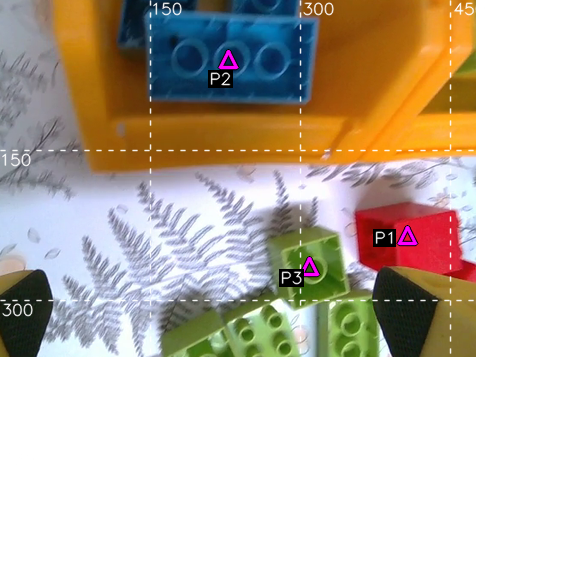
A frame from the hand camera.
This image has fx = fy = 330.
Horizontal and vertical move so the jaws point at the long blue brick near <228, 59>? The gripper is lined up with the long blue brick near <228, 59> once it moves 7 mm right and 52 mm up.
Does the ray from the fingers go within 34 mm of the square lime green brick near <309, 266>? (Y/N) N
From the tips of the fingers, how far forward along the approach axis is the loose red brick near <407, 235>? The fingertips would draw level with the loose red brick near <407, 235> after a forward move of 63 mm.
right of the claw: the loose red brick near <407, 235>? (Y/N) Y
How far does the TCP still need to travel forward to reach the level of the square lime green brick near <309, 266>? The square lime green brick near <309, 266> lies ahead of the gripper tips, along the gripper axis, by 61 mm.
